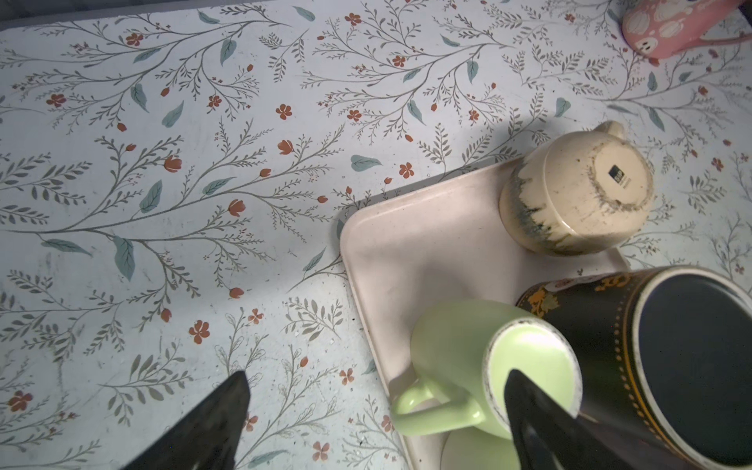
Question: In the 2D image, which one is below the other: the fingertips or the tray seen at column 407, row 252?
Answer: The fingertips appear below the tray seen at column 407, row 252 in the 2D image.

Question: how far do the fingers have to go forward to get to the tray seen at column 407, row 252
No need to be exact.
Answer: I'd say 16 centimetres.

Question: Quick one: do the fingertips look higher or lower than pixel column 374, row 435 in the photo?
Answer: The fingertips are higher in the photo.

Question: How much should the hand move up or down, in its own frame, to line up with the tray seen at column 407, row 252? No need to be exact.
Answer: Shift 4 centimetres down.

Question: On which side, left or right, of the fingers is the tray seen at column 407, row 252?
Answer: Right, that's it.

